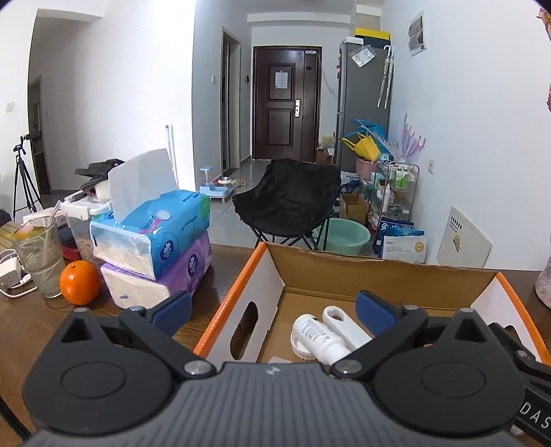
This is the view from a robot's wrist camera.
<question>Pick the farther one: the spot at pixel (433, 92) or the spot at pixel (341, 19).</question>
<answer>the spot at pixel (341, 19)</answer>
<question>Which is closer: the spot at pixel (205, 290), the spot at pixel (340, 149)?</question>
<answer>the spot at pixel (205, 290)</answer>
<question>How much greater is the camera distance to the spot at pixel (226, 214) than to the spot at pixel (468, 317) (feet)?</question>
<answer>7.7 feet</answer>
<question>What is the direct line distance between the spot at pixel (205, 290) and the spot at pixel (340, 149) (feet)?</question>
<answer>8.6 feet</answer>
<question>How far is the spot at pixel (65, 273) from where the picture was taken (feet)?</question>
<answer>0.8 feet</answer>
